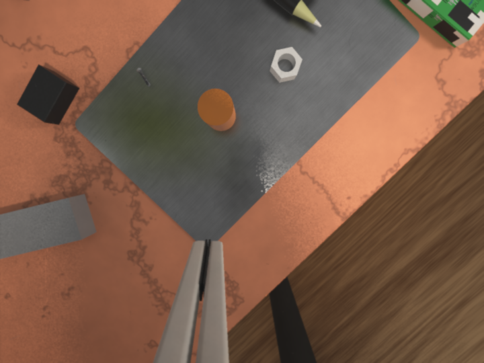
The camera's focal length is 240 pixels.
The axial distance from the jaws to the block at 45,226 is 15.9 centimetres.
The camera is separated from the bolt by 29.9 centimetres.
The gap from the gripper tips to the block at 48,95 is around 30.1 centimetres.
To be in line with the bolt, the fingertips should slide 9.7 centimetres left.
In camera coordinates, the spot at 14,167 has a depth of 32.0 centimetres.
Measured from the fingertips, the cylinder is 17.1 centimetres away.
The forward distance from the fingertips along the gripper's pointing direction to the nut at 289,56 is 22.9 centimetres.
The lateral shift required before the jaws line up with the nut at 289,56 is 8.1 centimetres right.
